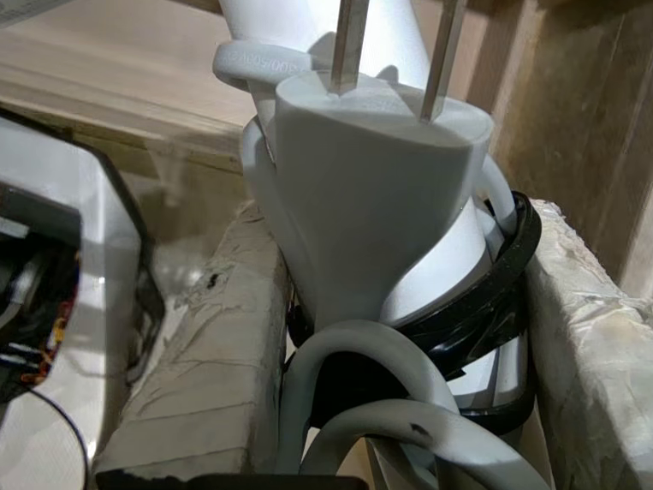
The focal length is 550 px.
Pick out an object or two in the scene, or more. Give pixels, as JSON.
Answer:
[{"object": "bundled white cord", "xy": [394, 433]}]

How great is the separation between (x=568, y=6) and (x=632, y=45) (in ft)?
0.690

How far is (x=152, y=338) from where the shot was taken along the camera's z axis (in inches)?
36.87

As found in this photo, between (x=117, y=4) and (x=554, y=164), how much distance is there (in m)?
0.672

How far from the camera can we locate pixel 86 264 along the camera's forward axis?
0.858 metres

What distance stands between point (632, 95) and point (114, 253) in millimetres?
767

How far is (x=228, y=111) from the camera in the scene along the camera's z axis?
2.745 feet

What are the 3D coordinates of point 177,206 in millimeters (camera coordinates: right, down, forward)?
(-292, -74, 1102)

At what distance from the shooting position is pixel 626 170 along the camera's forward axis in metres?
0.673

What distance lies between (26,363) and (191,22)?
23.79 inches

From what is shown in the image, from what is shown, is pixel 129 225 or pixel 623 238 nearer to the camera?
pixel 623 238

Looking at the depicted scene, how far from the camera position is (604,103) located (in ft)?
2.406

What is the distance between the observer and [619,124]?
0.697 metres

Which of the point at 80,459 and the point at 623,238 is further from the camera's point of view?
the point at 80,459

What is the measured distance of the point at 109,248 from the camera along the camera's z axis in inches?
34.01

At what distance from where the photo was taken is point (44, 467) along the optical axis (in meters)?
0.913

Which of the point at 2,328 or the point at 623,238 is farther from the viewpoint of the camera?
the point at 2,328

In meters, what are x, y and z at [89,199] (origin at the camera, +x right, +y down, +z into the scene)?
(-0.353, -0.068, 0.841)
